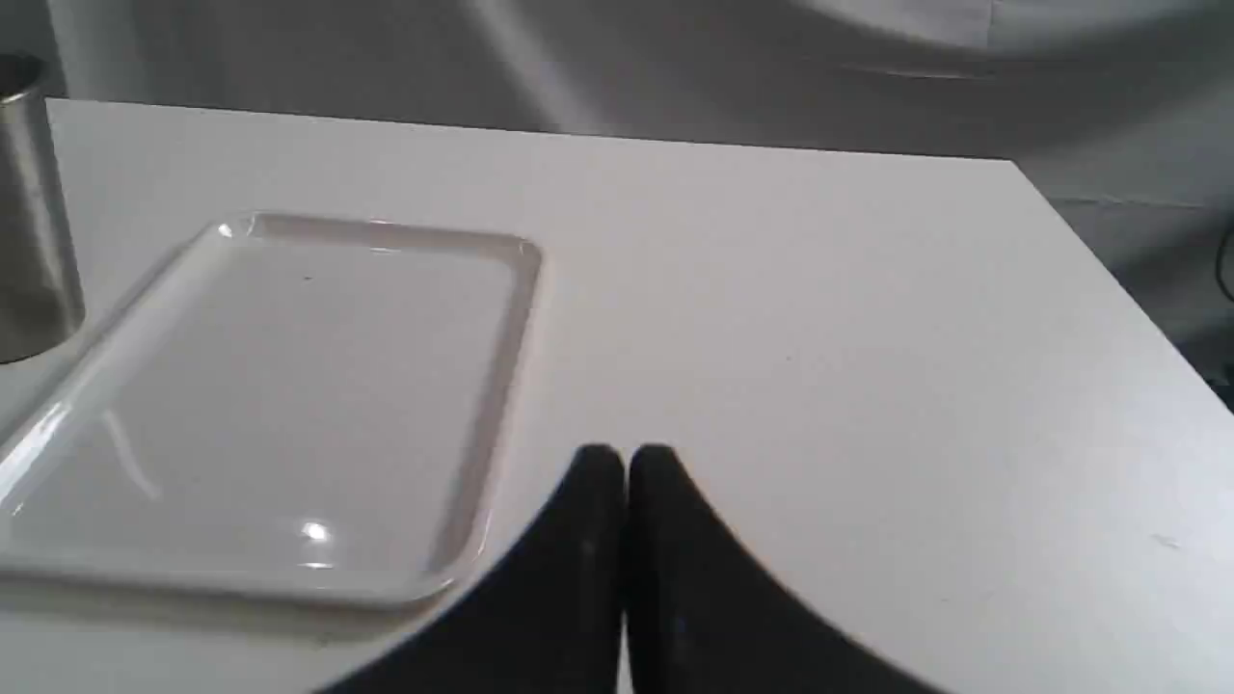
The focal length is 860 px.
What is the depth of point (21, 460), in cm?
34.1
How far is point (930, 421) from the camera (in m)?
0.424
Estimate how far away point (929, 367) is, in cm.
46.4
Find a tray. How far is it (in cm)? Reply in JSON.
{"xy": [279, 404], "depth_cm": 38.3}
